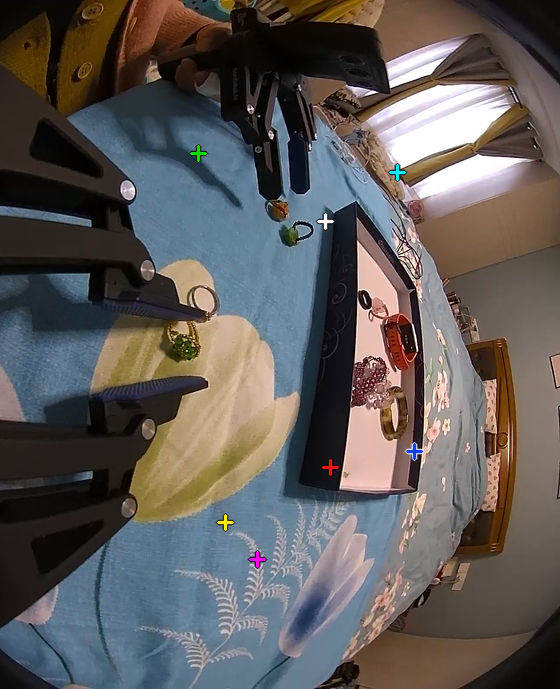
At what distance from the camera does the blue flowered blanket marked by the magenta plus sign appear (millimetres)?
It's 125 mm away.

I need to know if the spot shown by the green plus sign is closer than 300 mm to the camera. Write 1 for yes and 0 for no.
1

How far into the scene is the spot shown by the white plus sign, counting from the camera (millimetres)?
It's about 264 mm away.

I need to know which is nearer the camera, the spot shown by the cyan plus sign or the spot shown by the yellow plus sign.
Going with the spot shown by the yellow plus sign.

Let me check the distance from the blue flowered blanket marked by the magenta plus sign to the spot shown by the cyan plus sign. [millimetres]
Roughly 2842 mm in a straight line.

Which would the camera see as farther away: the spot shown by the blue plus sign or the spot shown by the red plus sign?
My answer is the spot shown by the blue plus sign.

